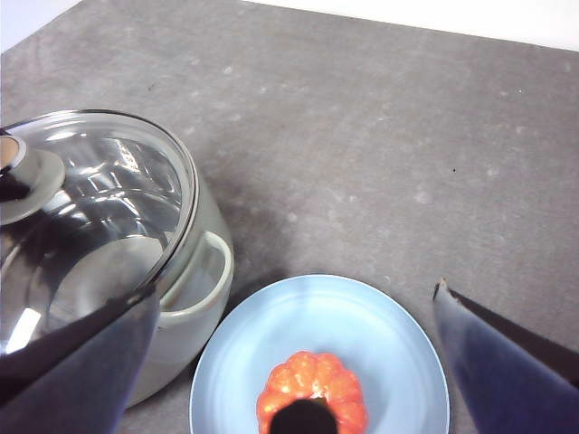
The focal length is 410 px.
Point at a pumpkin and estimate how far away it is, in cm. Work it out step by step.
Location: (312, 390)
Edge pixels: (261, 392), (361, 392)
Size in pixels = 361 − 261 = 100 px
Physical size ≈ 7.1 cm
Distance from the camera = focal length × physical size / size in pixels = 410 × 7.1 / 100 = 29.1 cm
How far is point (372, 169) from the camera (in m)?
0.48
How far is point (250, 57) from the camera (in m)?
0.64
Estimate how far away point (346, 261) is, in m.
0.41
